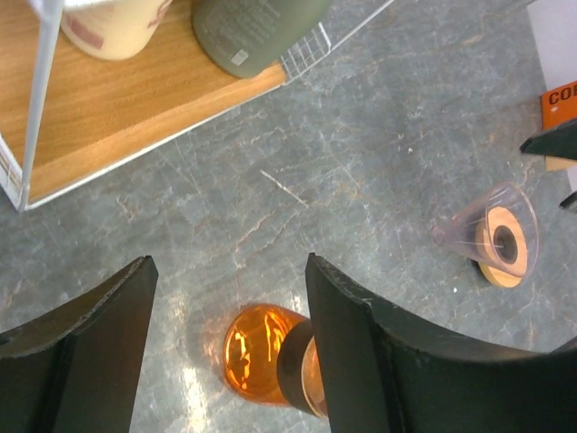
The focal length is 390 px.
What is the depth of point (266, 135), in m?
0.418
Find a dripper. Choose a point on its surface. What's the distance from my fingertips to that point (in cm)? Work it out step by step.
Where the fingertips would meet: at (229, 264), depth ≈ 14.9 cm
Dripper: at (486, 246), depth ≈ 54.7 cm
Ahead = object depth - fingertip depth = 54.7 - 14.9 = 39.8 cm
Right of the fingertips ≈ 35.6 cm
Down from the fingertips ≈ 2.6 cm
Straight-line distance = √(ahead² + right² + down²) = √(39.8² + 35.6² + 2.6²) = 53.5 cm
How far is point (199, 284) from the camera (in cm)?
35.4
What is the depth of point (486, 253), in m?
0.544
